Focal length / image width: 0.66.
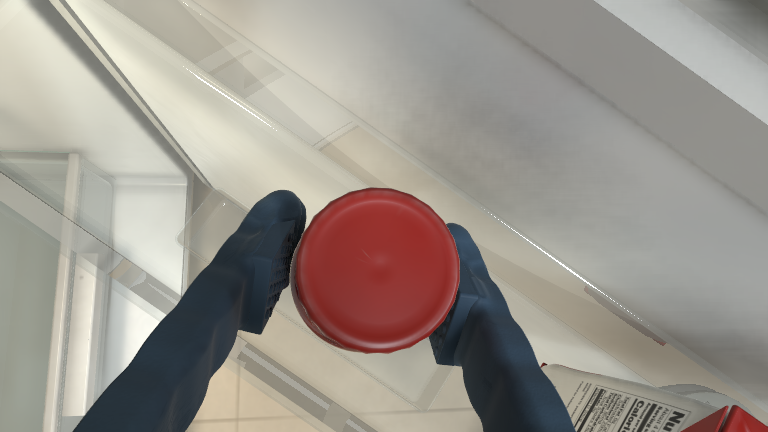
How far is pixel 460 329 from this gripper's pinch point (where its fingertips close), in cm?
4.7

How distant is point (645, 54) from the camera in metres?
0.088

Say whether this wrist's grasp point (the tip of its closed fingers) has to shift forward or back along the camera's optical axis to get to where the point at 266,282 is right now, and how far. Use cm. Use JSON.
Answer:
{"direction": "back", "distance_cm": 3.9}

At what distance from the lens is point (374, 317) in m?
0.113

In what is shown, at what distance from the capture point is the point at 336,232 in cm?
11.5

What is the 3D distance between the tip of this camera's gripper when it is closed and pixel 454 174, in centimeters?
4.5

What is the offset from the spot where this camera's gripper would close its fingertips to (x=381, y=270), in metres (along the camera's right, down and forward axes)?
(0.007, 0.000, -0.061)

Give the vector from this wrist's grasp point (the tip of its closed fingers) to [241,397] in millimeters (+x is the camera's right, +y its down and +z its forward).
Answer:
(-227, 287, 665)

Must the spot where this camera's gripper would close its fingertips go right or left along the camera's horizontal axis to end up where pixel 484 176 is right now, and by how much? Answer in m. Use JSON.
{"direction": "right", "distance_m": 0.042}

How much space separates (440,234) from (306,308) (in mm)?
35

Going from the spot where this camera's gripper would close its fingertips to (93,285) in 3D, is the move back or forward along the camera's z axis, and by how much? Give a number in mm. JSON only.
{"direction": "forward", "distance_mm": 478}

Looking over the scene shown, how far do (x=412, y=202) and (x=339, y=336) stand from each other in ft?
0.113

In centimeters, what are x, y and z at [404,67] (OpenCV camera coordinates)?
(0.6, -4.2, 14.4)

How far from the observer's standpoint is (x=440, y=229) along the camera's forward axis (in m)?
0.118

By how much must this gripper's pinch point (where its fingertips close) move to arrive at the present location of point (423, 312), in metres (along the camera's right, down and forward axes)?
(0.017, 0.009, -0.061)

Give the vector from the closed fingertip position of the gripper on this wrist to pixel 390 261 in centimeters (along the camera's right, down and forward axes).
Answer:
(0.9, -0.2, -6.1)

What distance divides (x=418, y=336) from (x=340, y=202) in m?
0.035

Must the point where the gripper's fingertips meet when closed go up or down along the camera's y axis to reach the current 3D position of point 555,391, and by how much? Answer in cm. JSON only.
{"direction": "down", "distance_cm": 2.7}

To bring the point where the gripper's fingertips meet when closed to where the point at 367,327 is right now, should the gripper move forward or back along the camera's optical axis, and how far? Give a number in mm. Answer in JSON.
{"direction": "back", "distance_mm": 64}

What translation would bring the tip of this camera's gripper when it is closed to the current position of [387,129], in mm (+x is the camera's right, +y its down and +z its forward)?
(9, -44, 13)
